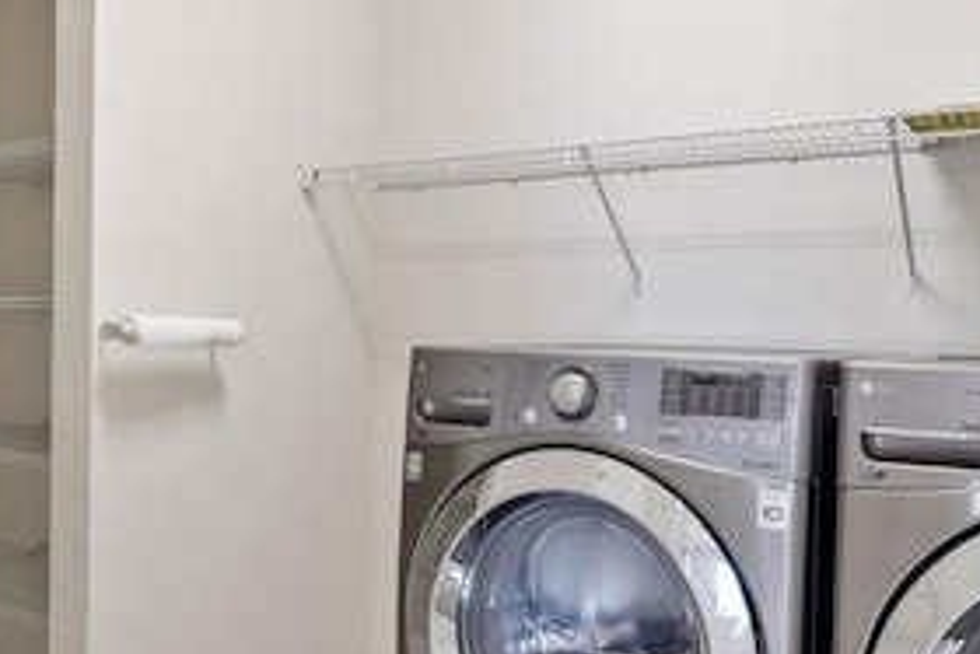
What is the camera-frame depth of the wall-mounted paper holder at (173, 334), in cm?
180.1
